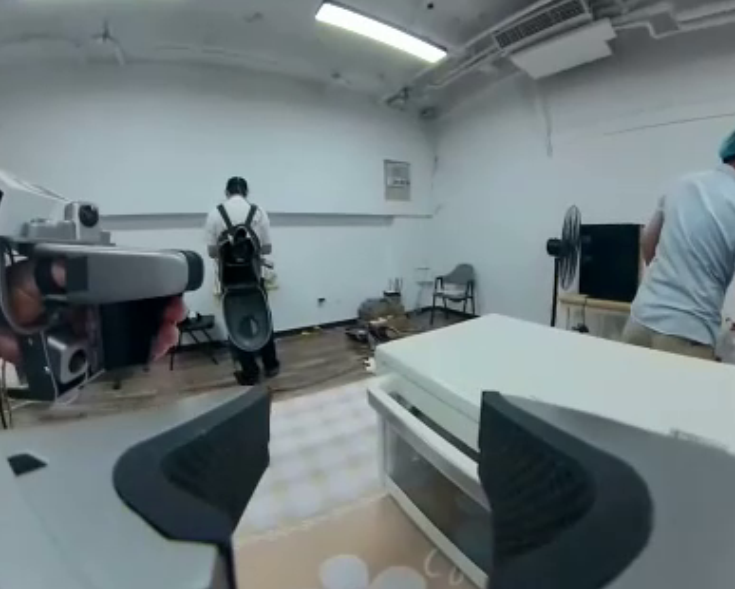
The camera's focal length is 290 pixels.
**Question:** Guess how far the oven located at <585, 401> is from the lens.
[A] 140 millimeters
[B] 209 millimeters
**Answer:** [B]

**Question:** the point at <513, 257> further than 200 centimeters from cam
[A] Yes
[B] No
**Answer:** [A]

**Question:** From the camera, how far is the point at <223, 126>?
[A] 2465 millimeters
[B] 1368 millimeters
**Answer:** [A]

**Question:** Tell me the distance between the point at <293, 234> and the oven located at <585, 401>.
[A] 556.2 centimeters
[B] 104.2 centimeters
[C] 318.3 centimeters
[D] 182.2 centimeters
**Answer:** [C]

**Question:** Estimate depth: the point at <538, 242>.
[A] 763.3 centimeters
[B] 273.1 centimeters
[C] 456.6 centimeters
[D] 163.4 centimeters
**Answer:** [B]

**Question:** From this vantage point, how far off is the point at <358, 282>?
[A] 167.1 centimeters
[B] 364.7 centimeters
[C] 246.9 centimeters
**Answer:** [B]

